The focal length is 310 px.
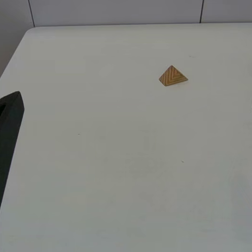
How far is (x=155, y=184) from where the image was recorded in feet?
1.276

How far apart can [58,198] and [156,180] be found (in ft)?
0.402

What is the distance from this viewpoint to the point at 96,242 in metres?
0.334

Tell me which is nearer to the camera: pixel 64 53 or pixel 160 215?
pixel 160 215

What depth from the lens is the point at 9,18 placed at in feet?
2.344

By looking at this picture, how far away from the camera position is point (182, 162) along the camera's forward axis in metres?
0.415

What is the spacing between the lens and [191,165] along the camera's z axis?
41.1 centimetres

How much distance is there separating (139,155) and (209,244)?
144 millimetres

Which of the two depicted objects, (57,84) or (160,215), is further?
(57,84)

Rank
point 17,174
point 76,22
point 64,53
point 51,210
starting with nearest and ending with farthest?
point 51,210 < point 17,174 < point 64,53 < point 76,22

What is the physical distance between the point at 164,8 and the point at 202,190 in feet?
1.551

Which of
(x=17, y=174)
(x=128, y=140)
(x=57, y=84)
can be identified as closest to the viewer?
(x=17, y=174)

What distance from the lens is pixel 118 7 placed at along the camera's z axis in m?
0.695

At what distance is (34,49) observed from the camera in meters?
0.641

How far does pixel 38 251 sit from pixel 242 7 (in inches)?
26.05

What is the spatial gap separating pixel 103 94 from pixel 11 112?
1.376 feet

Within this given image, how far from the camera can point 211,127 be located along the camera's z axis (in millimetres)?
463

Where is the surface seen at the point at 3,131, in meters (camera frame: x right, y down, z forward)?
(-0.039, 0.002, 0.096)

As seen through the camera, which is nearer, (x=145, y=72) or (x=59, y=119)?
(x=59, y=119)

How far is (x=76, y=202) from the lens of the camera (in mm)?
370

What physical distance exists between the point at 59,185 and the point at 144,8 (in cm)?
48.3

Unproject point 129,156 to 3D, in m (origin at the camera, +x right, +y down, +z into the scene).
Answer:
(0.005, 0.041, 0.422)

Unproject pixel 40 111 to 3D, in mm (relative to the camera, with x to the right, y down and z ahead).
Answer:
(-139, -24, 491)
